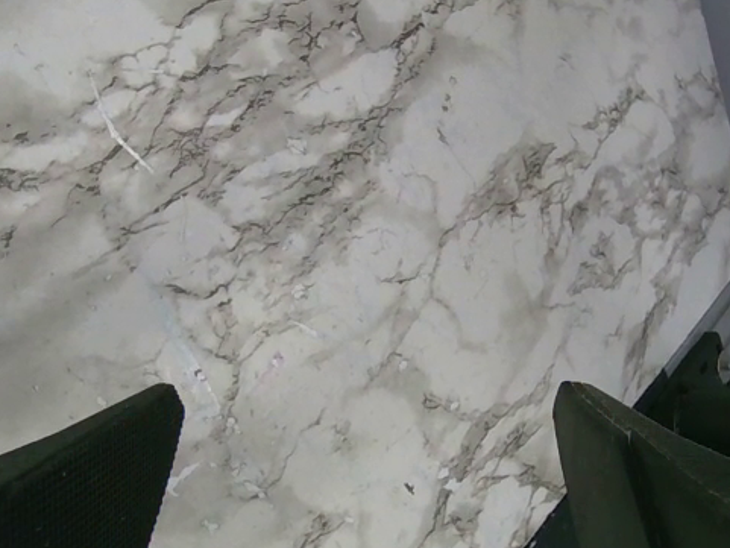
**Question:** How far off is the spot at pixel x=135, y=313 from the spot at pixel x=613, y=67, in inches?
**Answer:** 16 in

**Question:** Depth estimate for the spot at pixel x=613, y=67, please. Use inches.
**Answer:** 20 in

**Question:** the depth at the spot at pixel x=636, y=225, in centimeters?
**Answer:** 51 cm

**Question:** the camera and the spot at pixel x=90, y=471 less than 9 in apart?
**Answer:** yes

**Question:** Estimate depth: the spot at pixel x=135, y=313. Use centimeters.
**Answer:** 26 cm

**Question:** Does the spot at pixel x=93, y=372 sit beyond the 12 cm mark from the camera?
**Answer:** yes

